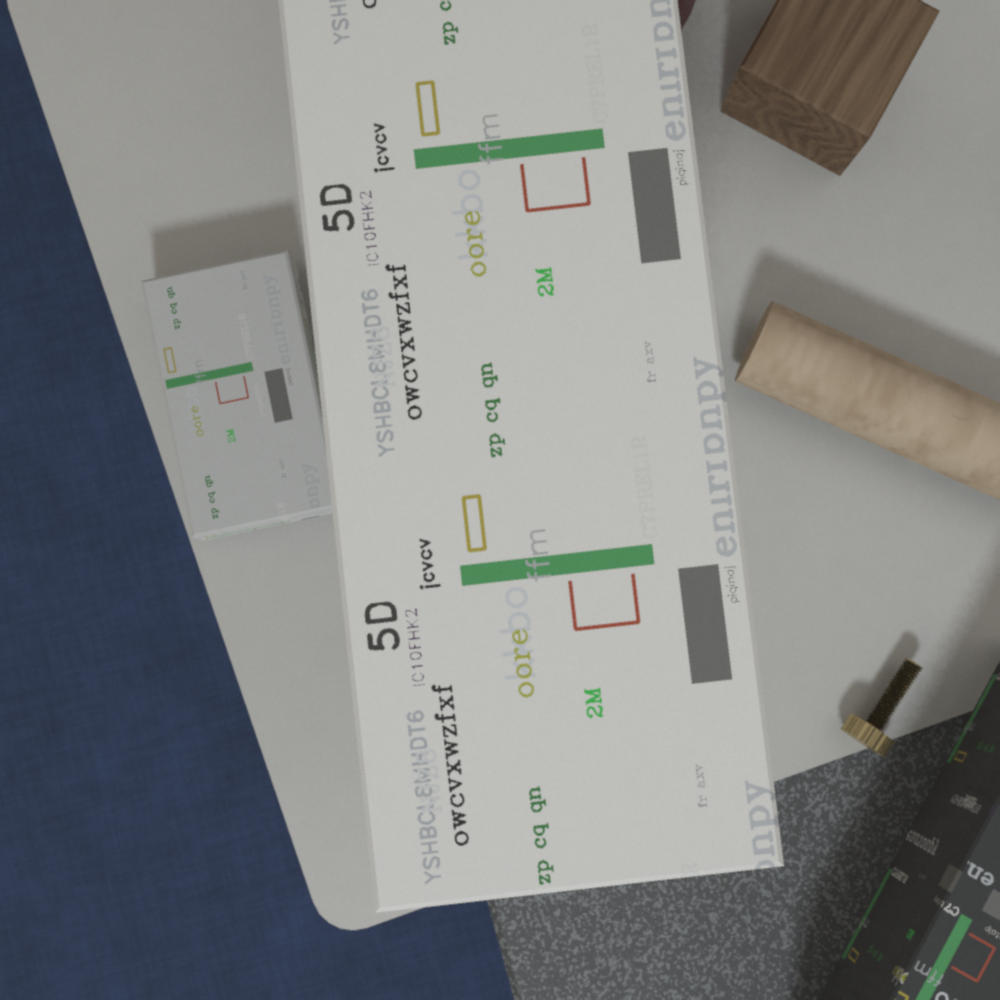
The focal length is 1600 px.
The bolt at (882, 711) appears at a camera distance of forty-four centimetres.
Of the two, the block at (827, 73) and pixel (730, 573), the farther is the block at (827, 73).
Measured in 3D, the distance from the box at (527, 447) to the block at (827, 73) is twenty-three centimetres.
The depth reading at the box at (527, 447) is twenty-four centimetres.
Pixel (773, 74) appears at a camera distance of forty-two centimetres.
